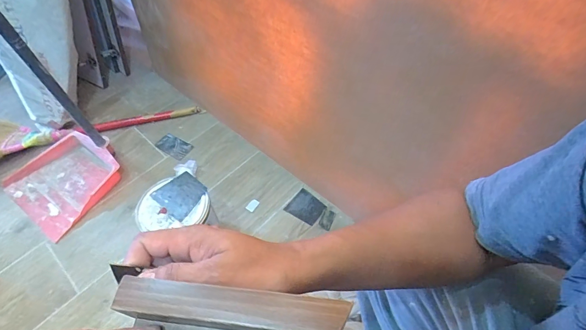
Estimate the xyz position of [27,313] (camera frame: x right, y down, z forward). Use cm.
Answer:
(-65.2, 36.3, 77.8)

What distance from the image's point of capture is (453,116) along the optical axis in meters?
0.523

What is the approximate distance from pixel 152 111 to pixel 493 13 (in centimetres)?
108.0

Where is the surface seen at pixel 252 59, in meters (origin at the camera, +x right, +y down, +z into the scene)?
(-0.104, -0.271, 0.817)

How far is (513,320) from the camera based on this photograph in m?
0.367

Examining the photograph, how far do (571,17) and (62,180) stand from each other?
1.237 meters

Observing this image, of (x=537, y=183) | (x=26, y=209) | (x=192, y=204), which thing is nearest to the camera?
(x=537, y=183)

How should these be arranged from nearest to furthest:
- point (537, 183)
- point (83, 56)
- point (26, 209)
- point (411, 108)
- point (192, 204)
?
point (537, 183) < point (411, 108) < point (192, 204) < point (26, 209) < point (83, 56)

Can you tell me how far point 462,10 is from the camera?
44.4cm

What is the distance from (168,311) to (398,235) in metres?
0.209

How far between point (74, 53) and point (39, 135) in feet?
0.971

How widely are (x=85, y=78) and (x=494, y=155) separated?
1.329 m

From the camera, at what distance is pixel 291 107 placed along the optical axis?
2.692 ft

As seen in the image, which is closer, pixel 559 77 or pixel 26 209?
pixel 559 77

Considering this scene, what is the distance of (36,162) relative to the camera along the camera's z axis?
1014mm

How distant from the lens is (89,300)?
79.8cm

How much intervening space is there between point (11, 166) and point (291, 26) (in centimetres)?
101.3

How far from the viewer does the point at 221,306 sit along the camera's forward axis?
189 mm

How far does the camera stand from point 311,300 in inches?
7.42

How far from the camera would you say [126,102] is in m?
1.197

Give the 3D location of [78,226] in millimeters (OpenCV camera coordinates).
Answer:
(-610, 175, 903)

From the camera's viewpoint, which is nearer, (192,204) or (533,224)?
(533,224)

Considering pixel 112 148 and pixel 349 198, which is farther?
pixel 112 148
